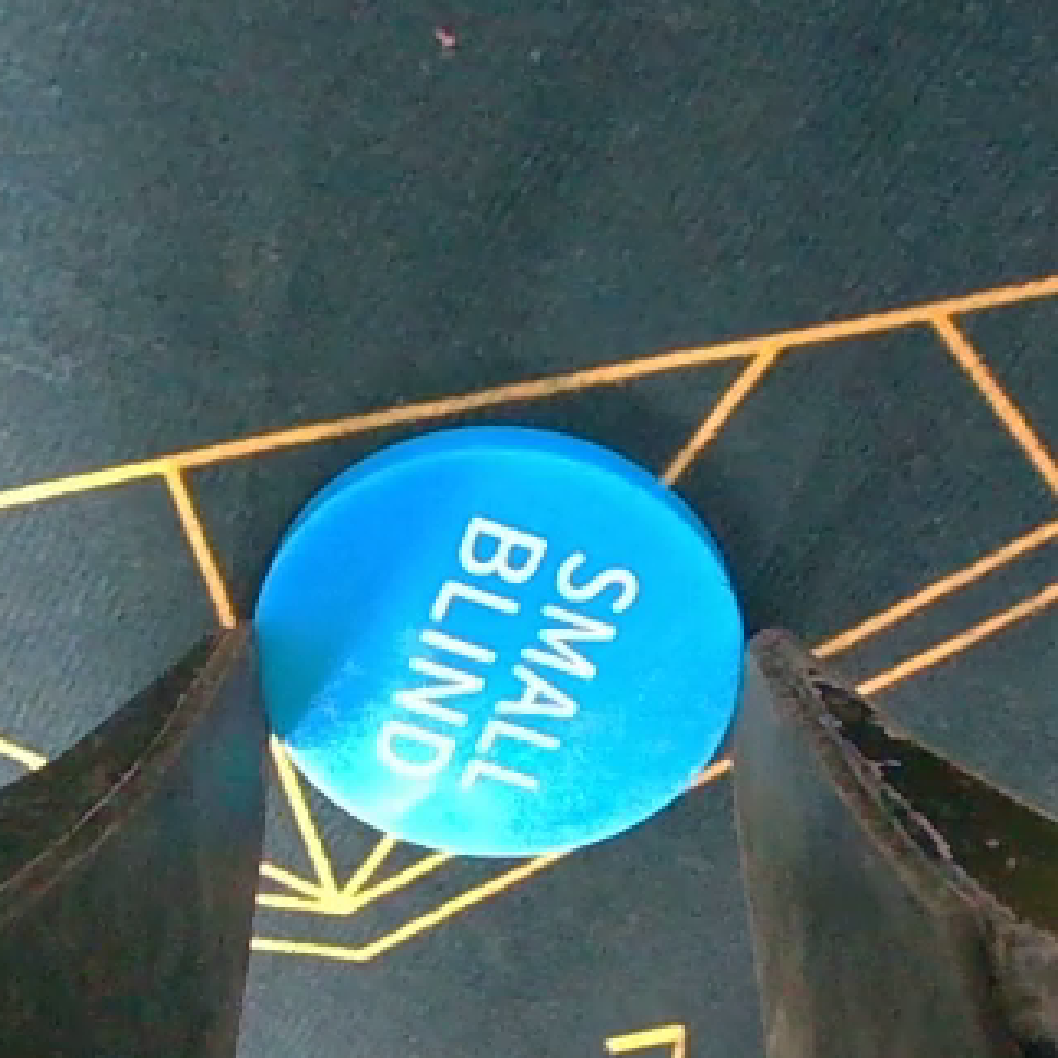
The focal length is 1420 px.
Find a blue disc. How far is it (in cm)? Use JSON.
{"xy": [499, 633], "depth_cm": 14.1}
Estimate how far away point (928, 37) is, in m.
0.120
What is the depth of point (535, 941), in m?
0.169
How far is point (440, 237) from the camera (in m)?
0.129
